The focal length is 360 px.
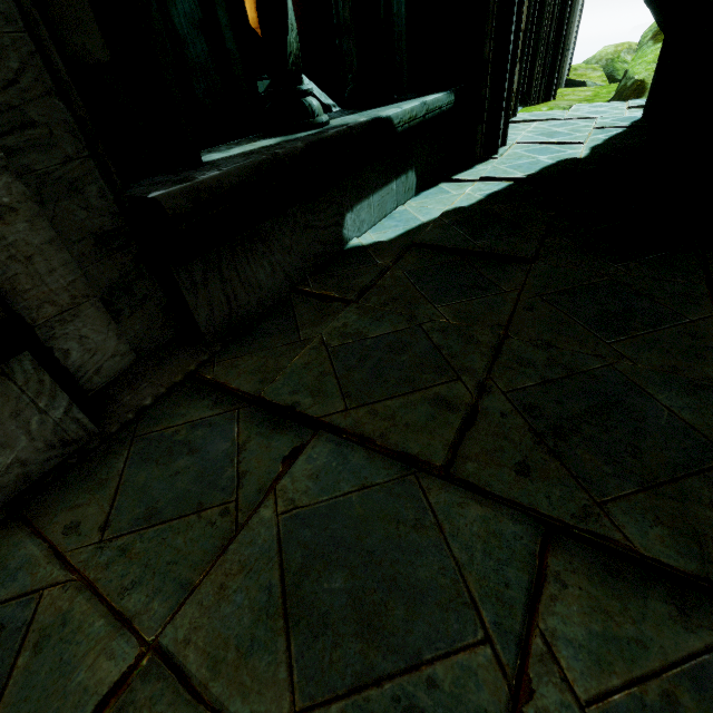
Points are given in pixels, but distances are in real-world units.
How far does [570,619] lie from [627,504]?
1.18 feet

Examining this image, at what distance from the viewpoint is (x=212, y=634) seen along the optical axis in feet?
2.91

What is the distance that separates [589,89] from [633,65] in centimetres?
400

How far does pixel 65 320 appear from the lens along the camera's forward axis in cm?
130

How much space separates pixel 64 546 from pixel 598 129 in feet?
21.1

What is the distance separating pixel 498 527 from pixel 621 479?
40 centimetres

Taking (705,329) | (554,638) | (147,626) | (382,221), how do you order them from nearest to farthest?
(554,638), (147,626), (705,329), (382,221)

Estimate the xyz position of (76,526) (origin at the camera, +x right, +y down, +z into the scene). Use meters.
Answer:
(-0.93, 0.56, 1.18)

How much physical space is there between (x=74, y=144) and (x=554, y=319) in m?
2.03

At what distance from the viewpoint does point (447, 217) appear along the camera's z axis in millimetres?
2766

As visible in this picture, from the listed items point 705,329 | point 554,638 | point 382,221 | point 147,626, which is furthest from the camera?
point 382,221

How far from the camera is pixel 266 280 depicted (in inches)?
78.1

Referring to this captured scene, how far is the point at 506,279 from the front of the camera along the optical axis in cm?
204

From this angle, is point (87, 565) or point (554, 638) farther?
point (87, 565)

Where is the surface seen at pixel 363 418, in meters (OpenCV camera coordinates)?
(0.03, 0.23, 1.31)

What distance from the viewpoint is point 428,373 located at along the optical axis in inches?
57.1

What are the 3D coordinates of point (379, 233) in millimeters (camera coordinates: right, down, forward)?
(175, -946, 2738)

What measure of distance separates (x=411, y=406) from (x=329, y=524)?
1.65 ft

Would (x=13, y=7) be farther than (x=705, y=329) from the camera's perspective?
No

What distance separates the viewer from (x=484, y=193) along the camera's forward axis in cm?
319

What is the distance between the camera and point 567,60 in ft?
32.1

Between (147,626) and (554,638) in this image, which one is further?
(147,626)

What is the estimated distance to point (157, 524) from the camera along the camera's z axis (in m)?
1.16
